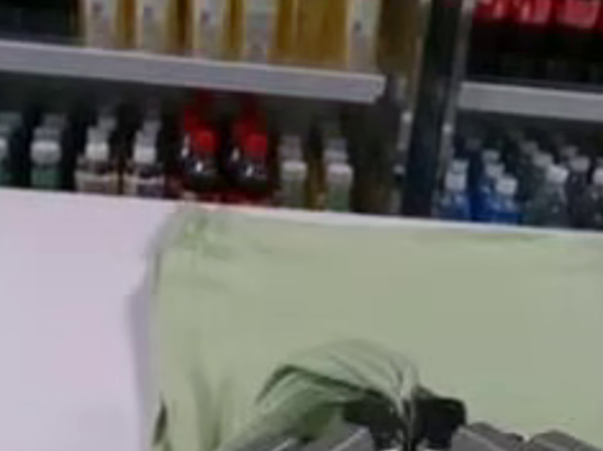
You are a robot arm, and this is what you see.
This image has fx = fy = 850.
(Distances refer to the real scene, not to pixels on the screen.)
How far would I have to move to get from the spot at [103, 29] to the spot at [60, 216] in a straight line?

about 76 cm

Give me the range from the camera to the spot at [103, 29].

about 119 cm

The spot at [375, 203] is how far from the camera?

about 128 cm

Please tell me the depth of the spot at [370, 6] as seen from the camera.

about 121 cm

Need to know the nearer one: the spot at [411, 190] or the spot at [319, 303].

the spot at [319, 303]

